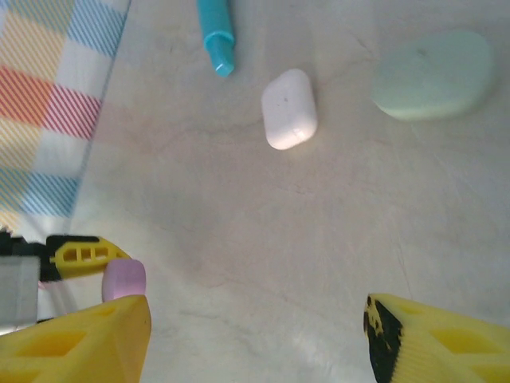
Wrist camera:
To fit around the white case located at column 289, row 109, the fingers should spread 4.4 cm.
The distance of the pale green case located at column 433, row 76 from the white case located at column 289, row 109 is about 9.7 cm.
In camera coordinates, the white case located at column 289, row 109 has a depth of 23.2 cm.
